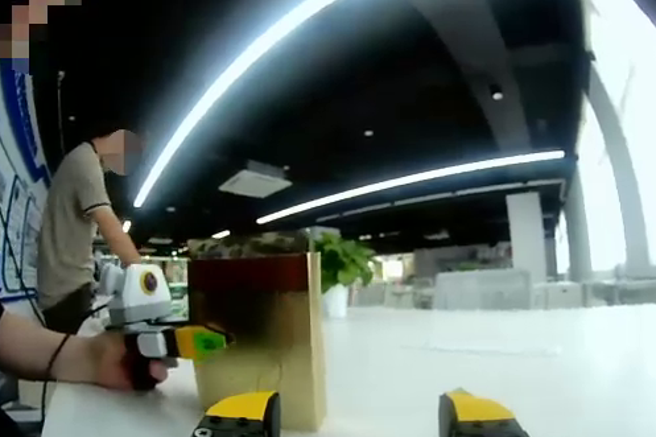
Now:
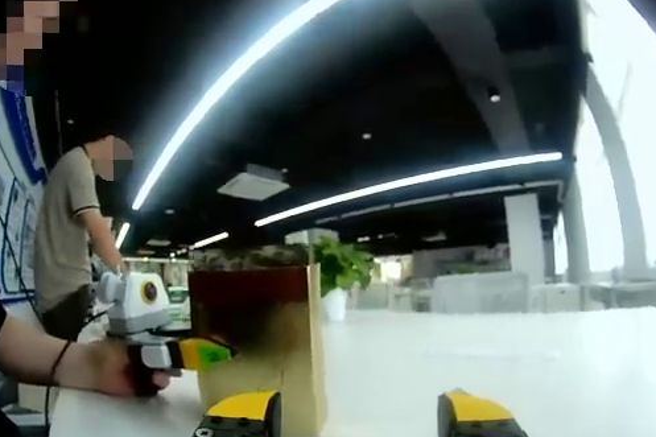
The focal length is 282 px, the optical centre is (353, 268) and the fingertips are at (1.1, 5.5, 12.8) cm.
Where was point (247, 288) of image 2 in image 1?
[246, 276]
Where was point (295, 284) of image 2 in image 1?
[294, 272]
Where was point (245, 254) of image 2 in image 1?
[245, 241]
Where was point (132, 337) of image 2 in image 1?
[130, 326]
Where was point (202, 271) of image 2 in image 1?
[200, 260]
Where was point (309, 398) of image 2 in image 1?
[308, 391]
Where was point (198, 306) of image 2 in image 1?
[196, 295]
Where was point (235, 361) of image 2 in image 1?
[232, 351]
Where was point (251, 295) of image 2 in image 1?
[249, 283]
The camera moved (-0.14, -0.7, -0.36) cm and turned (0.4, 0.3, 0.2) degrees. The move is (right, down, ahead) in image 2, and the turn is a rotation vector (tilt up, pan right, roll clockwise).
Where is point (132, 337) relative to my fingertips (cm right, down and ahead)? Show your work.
In image 1: (130, 326)
Lens distortion: too large to triangulate
Depth ≈ 21.7 cm
Right of the camera ≈ -22.9 cm
Down from the camera ≈ 7.1 cm
Offset = (right, down, depth) - fingertips = (-22.9, 7.1, 21.7) - (1.1, 5.5, 12.8) = (-24.0, 1.6, 8.9) cm
Between the fingers? no
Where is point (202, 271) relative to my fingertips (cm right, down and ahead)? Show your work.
In image 1: (200, 260)
Lens distortion: too large to triangulate
Depth ≈ 23.7 cm
Right of the camera ≈ -14.2 cm
Down from the camera ≈ 0.3 cm
Offset = (right, down, depth) - fingertips = (-14.2, 0.3, 23.7) - (1.1, 5.5, 12.8) = (-15.3, -5.2, 10.9) cm
Between the fingers? no
